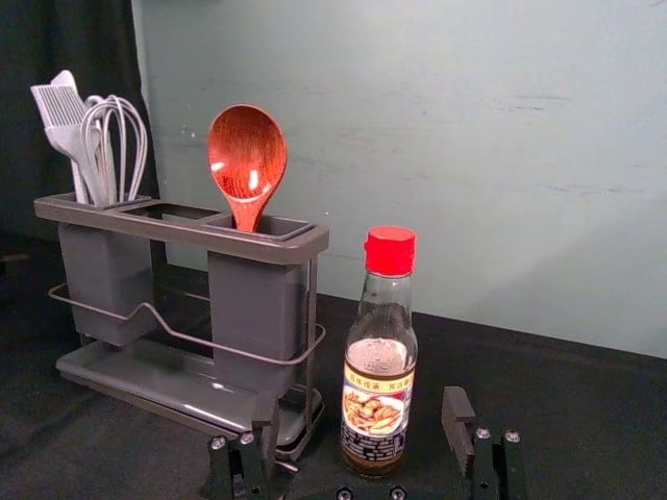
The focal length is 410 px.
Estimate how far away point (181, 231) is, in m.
0.265
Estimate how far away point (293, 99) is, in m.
0.811
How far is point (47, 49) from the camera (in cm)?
76.7
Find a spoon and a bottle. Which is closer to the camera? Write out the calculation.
Spoon: pixel (248, 156), depth ≈ 29.9 cm
Bottle: pixel (377, 391), depth ≈ 25.0 cm
Depths: 25.0 < 29.9
Answer: bottle
